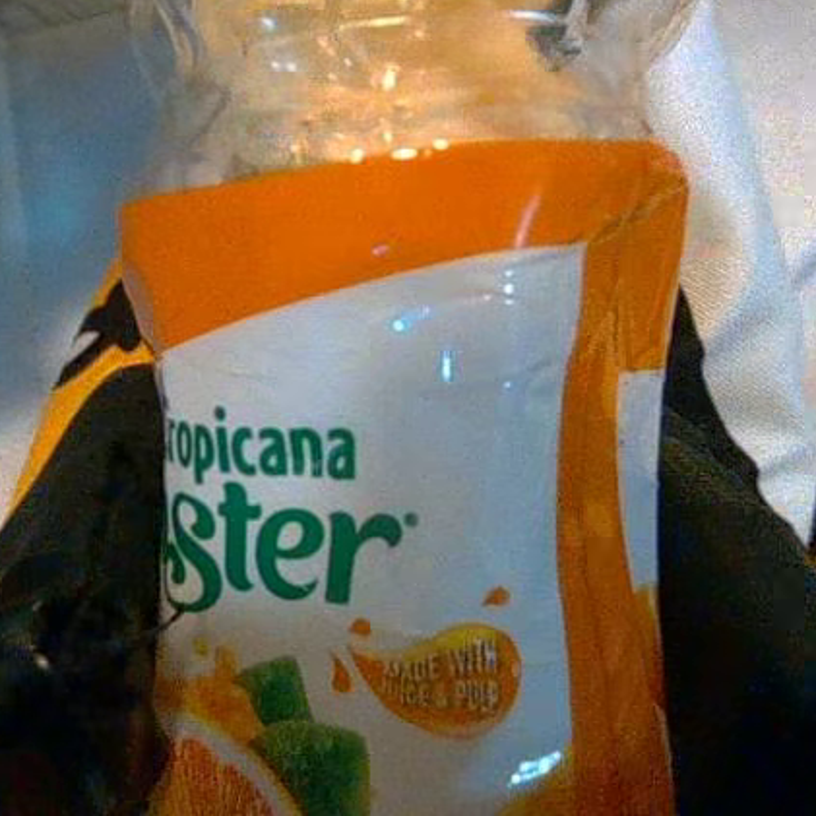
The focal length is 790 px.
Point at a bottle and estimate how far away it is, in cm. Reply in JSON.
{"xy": [406, 233], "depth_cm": 6.0}
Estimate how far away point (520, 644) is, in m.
0.061
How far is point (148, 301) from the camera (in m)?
0.068
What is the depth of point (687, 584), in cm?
6.5
